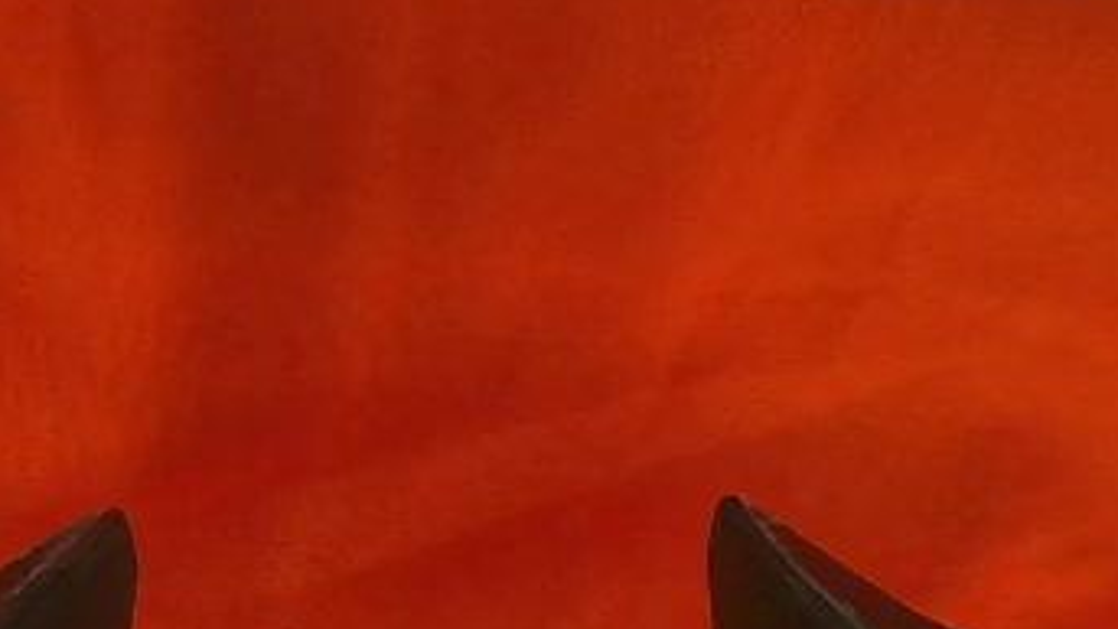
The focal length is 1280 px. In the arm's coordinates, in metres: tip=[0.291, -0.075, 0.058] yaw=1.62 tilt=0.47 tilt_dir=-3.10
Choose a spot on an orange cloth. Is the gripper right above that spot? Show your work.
Orange cloth: at (392, 265)
Going straight down, the gripper lands at: (416, 408)
Offset right in the image ~ -0.003 m
Offset up in the image ~ 0.021 m
Image right, in the arm's axes = (cos(yaw), sin(yaw)) = (cos(1.62), sin(1.62)) = (-0.049, 0.999)
Image up, in the arm's axes = (-sin(yaw), cos(yaw)) = (-0.999, -0.049)
Move = offset right * image right + offset up * image up = -0.003 * (-0.049, 0.999) + 0.021 * (-0.999, -0.049) = (-0.021, -0.004) m
Goal = tip + move = (0.291, -0.075) + (-0.021, -0.004) = (0.270, -0.079) m
Distance to move = sqrt((-0.021)**2 + (-0.004)**2) = 0.021 m
Lined up (within 0.02 m)? 0.021 >= 0.02, so no
